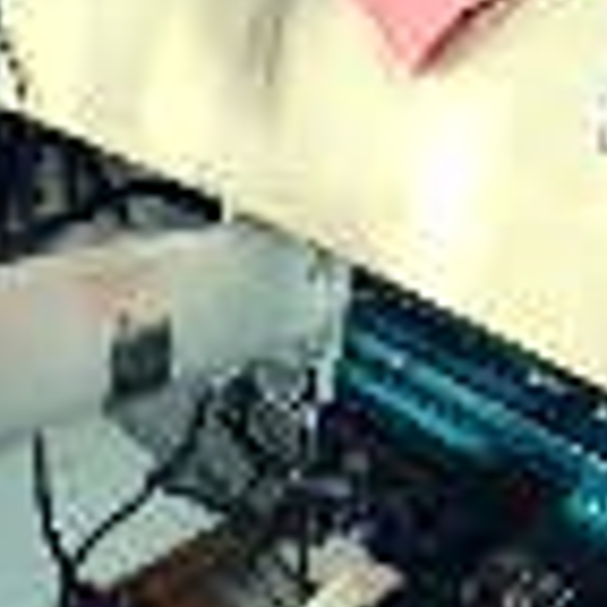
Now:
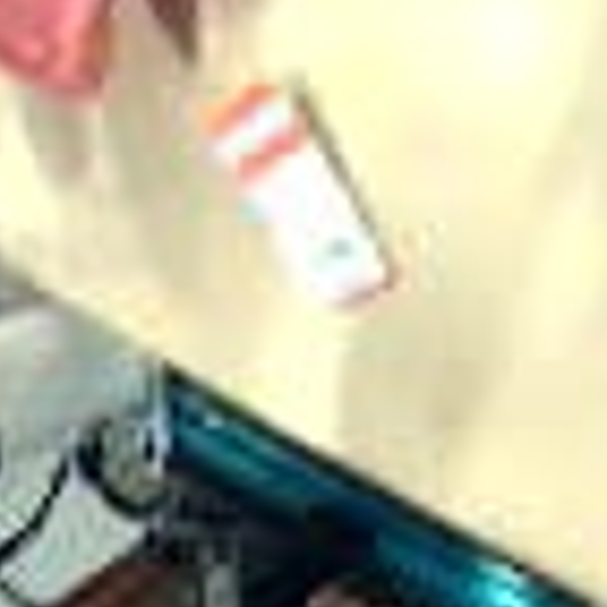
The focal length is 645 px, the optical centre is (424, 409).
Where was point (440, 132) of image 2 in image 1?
out of view
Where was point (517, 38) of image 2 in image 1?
out of view
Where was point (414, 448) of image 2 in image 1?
out of view
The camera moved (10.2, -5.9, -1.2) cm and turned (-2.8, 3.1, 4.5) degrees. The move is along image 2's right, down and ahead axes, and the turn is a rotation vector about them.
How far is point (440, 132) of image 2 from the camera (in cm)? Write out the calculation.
In image 1: out of view, so can't triangulate
Depth ≈ 21.5 cm
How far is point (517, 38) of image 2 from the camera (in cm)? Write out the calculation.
In image 1: out of view, so can't triangulate
Depth ≈ 18.7 cm
